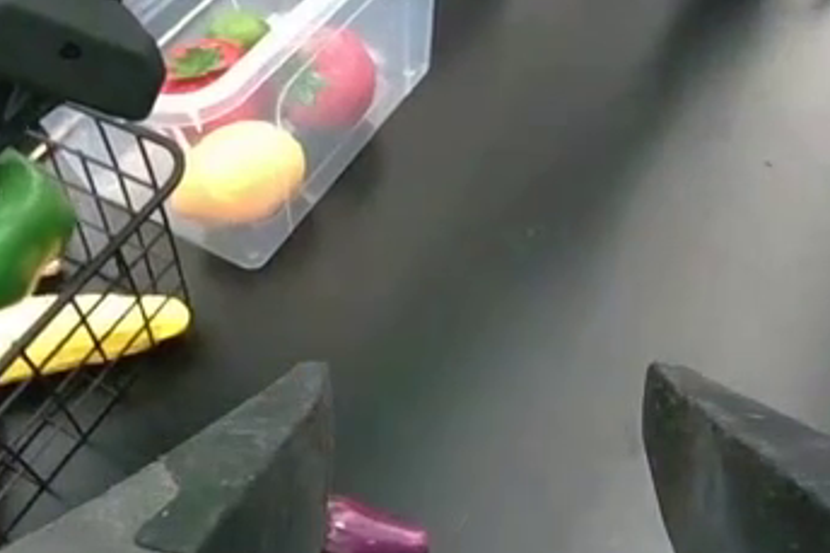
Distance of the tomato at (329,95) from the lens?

0.439 meters.

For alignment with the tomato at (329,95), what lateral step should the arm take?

0.062 meters left.

